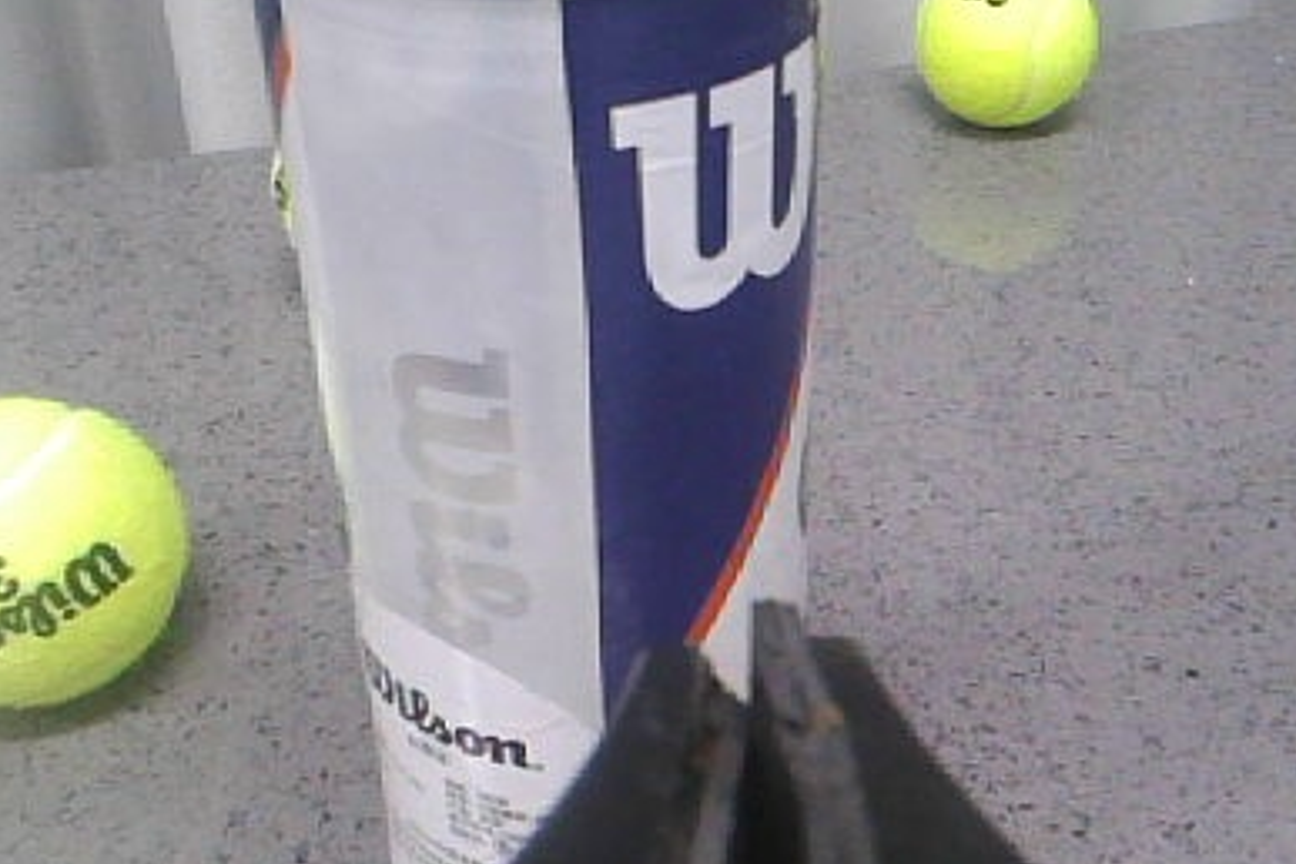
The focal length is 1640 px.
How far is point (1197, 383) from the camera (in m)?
0.481
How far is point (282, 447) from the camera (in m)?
0.456
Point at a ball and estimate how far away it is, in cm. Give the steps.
Position in the image: (18, 544)
Edge pixels: (16, 400), (16, 708)
Size in pixels = 708 - 400 = 308 px
Actual size ≈ 6.5 cm
Distance = focal length × actual size / size in pixels = 1640 × 6.5 / 308 = 34.6 cm
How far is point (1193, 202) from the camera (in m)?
0.579
